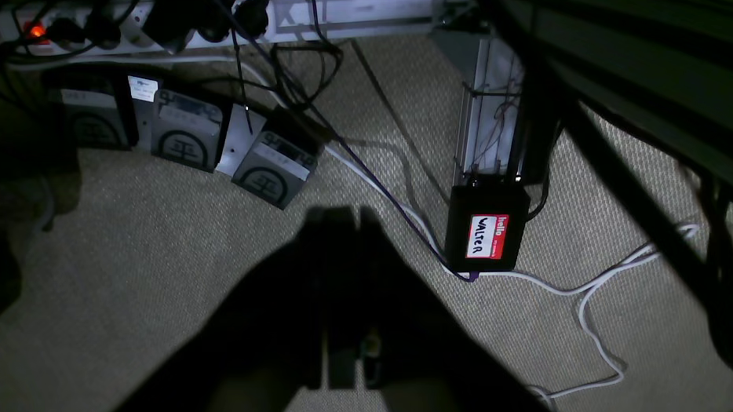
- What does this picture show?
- A dim view of a grey, carpet-like surface with a white power strip and dark plugs along the top, three boxy dark grey devices on the left, a black box with a red and white name sticker on the right, and loose black and white cables.
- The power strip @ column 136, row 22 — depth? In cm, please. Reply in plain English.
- In camera coordinates, the power strip @ column 136, row 22 has a depth of 45.3 cm.
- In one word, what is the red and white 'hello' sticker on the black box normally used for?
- Naming
